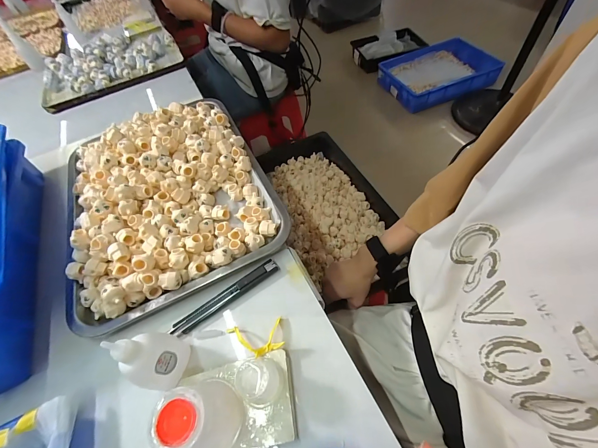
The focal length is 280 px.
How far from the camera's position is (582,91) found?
16.3 cm

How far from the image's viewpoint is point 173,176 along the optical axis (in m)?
0.38

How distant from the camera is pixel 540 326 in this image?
0.17m

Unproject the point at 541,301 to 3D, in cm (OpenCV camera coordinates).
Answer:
(14.9, 4.8, 17.0)

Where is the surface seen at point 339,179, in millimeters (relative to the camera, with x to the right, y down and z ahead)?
(100, -111, 690)

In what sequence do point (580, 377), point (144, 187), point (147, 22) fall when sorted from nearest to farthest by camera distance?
point (580, 377), point (144, 187), point (147, 22)

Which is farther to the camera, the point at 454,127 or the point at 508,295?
the point at 454,127

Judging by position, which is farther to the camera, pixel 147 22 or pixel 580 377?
pixel 147 22

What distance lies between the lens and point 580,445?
16.1 cm

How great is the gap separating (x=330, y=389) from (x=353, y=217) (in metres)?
0.43

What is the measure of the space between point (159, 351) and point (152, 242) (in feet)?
0.40

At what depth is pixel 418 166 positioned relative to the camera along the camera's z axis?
1.48m

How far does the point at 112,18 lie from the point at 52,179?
61.7cm

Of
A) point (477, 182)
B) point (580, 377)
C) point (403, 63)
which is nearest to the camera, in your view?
point (580, 377)

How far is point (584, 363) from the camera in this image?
0.485 feet

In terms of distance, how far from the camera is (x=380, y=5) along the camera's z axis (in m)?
2.20

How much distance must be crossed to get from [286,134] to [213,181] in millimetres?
817

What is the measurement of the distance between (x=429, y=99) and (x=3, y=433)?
5.991 ft

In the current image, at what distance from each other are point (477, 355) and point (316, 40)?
8.014 feet

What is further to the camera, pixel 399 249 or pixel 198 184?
pixel 399 249

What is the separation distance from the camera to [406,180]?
1.51m

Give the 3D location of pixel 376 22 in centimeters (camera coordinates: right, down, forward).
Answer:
(63.0, -165.4, 226.9)

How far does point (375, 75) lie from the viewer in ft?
5.99
